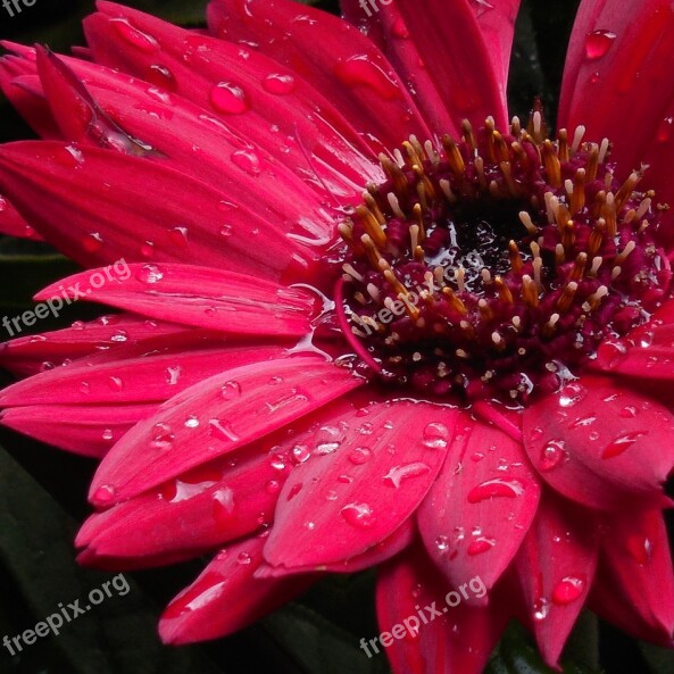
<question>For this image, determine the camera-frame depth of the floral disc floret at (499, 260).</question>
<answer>0.122 meters.</answer>
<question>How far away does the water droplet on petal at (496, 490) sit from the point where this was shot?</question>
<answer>0.092 meters.</answer>
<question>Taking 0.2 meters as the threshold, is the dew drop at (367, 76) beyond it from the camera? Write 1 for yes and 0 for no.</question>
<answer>0</answer>
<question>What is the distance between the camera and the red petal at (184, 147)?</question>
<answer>0.111 meters.</answer>
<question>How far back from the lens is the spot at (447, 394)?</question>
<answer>0.108 meters.</answer>
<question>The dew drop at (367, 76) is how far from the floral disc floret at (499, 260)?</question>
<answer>0.019 meters.</answer>
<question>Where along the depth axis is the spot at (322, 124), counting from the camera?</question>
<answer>0.121 meters.</answer>
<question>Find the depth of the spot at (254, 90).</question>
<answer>0.115 meters.</answer>
